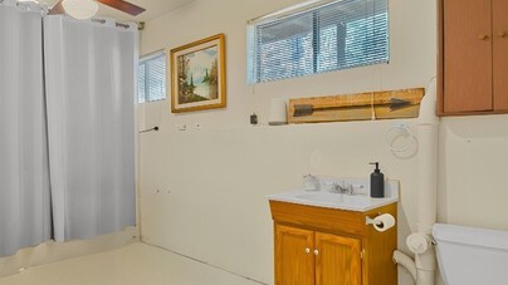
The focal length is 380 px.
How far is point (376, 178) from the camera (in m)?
2.418
